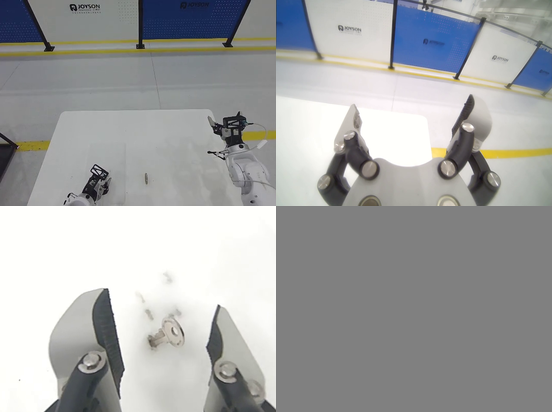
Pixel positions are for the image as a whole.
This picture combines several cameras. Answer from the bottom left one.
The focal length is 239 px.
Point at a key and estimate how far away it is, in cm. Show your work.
Position in the image: (167, 334)
Endpoints: (163, 318), (166, 343)
Size in pixels = √((166 − 163)² + (343 − 318)²) = 25 px
Real size ≈ 1.7 cm
Depth = focal length × real size / size in pixels = 239 × 1.7 / 25 = 16.3 cm
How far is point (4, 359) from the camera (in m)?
0.179
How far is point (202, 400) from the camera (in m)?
0.149
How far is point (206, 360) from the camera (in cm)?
15.3
